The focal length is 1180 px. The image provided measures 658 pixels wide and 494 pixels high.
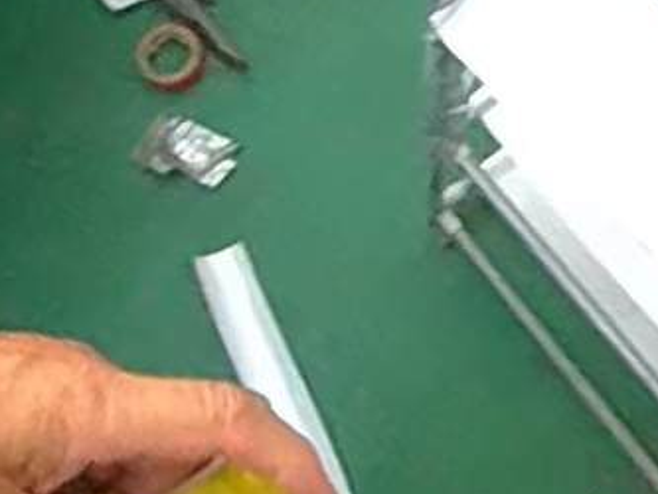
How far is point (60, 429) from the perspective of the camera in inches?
13.14

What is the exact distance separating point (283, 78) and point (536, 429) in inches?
12.89

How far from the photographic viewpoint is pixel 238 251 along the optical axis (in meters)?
0.878

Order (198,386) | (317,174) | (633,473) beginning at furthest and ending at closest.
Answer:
(317,174) > (633,473) > (198,386)

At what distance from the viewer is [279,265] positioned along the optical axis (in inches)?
34.66

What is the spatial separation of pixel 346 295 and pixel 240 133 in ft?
0.492

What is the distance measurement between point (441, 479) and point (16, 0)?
0.471 meters

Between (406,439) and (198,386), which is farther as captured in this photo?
(406,439)

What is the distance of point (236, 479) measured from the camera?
38.3 cm

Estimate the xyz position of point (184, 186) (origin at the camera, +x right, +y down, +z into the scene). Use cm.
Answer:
(-10.8, -4.5, 88.7)

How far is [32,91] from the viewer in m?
0.865

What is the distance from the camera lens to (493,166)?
0.819 meters

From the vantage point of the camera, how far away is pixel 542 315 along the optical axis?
824 mm

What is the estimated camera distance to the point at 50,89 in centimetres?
87.0

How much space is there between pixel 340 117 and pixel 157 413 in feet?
1.914

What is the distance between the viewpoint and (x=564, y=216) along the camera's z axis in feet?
2.665

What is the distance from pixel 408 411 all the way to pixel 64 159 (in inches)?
12.11

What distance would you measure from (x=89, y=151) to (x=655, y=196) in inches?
16.04

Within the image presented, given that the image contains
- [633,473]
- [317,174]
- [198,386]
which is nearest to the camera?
[198,386]

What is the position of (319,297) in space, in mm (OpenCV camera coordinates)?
(-7, 37, 875)

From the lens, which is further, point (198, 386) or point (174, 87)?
point (174, 87)

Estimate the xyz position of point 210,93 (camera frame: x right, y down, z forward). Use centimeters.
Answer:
(-9.1, -11.8, 90.6)

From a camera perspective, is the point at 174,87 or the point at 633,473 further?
the point at 174,87
